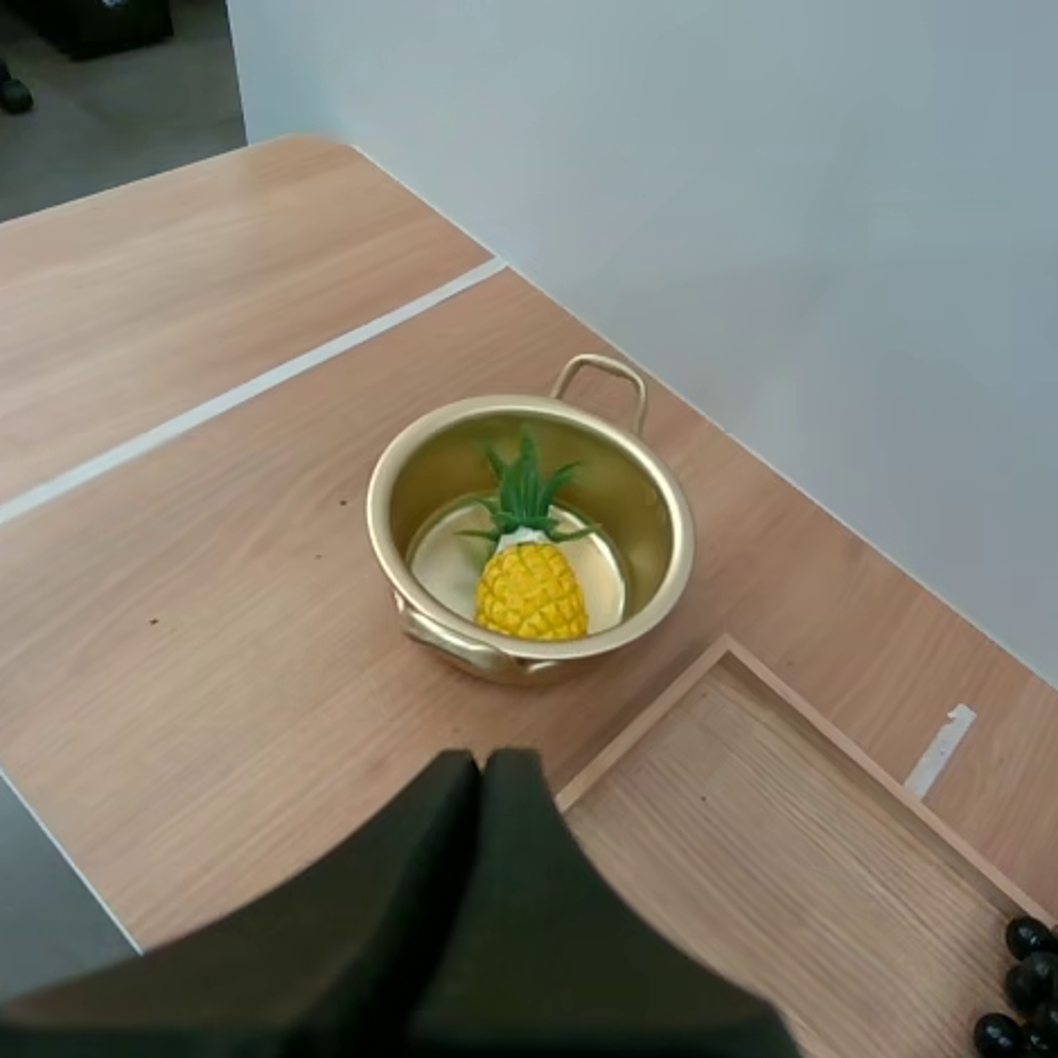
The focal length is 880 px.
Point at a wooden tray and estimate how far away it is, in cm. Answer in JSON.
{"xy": [732, 813], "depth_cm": 43.4}
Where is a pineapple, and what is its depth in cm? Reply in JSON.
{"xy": [526, 596], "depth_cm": 42.4}
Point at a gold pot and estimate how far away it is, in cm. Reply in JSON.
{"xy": [632, 565], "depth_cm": 50.1}
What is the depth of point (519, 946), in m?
0.065
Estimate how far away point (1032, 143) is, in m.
0.383
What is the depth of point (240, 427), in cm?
52.3
